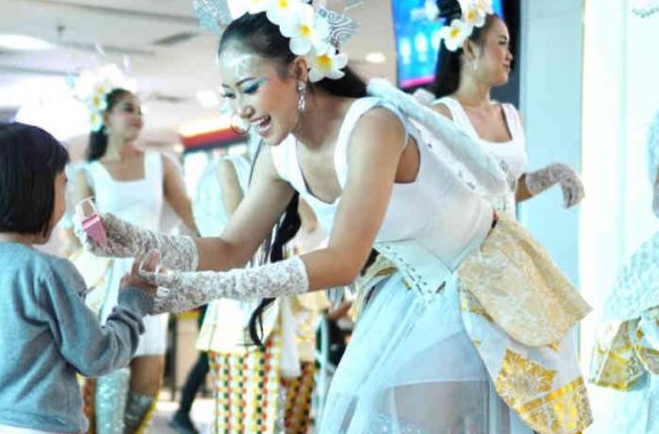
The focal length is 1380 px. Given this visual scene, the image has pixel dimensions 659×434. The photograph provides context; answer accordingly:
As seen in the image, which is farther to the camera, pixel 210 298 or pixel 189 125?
pixel 189 125

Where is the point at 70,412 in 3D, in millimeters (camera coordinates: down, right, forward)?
(347, -459, 2428)

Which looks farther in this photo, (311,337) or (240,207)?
(311,337)

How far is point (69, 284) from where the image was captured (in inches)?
92.9

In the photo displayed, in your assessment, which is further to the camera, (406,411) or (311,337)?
(311,337)

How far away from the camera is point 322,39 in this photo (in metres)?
2.40

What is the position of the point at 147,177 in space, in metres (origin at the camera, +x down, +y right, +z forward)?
(-0.15, -0.67, 5.08)

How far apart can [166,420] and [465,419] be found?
6.51m

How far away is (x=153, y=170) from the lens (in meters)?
5.11

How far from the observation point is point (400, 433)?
97.5 inches

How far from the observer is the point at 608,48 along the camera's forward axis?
632cm

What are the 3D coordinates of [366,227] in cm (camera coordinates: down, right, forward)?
(2, 6, 226)

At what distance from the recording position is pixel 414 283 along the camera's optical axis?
2.65 meters

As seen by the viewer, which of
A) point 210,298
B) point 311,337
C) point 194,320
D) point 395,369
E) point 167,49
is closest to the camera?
point 210,298

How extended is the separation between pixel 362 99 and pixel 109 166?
109 inches

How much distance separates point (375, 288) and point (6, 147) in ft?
2.59

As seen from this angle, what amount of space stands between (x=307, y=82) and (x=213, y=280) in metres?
0.49

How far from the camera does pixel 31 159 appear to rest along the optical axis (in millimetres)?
2404

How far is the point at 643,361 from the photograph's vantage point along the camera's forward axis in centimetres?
342

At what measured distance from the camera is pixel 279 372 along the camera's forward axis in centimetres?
454

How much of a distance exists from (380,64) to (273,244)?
25.9 ft

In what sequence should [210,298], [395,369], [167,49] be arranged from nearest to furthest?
1. [210,298]
2. [395,369]
3. [167,49]

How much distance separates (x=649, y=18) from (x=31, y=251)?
4302 millimetres
